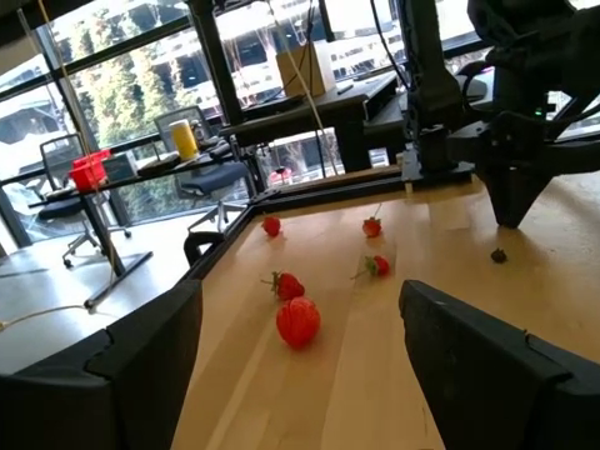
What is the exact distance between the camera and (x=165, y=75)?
3.225 meters

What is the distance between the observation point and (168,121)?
7.752 feet

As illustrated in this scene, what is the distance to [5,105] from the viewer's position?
351.6cm

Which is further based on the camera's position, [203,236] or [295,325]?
[203,236]

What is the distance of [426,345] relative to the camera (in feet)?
0.306

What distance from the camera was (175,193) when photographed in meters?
3.479

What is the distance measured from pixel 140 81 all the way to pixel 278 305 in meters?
3.326

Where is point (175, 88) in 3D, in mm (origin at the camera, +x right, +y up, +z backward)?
(-1024, 1124, -3251)

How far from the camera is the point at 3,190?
381.4 centimetres

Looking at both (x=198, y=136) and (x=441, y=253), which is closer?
(x=441, y=253)

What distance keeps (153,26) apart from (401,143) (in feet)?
9.341

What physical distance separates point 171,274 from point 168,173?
845 mm

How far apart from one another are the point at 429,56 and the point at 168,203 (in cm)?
319.0

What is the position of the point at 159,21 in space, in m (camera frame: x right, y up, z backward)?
(-1.105, 1.594, -3.090)

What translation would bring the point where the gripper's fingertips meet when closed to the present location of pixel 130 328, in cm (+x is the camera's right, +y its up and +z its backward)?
(-3.3, 0.1, 3.7)

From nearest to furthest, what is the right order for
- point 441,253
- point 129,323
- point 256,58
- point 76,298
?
1. point 129,323
2. point 441,253
3. point 76,298
4. point 256,58

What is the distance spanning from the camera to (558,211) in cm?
54.0

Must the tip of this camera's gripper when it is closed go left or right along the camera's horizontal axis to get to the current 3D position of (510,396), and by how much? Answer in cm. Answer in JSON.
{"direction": "right", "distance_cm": 3.3}

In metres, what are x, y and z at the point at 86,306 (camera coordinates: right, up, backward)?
(-1.344, -0.516, -2.433)

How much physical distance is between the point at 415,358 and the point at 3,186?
4782mm

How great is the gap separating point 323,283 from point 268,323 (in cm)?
9.3

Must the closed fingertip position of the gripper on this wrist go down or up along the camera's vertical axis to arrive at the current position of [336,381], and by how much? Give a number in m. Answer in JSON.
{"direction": "down", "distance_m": 0.115}

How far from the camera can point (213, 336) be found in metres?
0.461

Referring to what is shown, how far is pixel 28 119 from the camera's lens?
3.538 metres

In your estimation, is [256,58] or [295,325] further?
[256,58]

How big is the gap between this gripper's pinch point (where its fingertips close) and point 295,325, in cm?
30.2

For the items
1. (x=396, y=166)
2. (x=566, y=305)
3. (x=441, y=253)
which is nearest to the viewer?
(x=566, y=305)
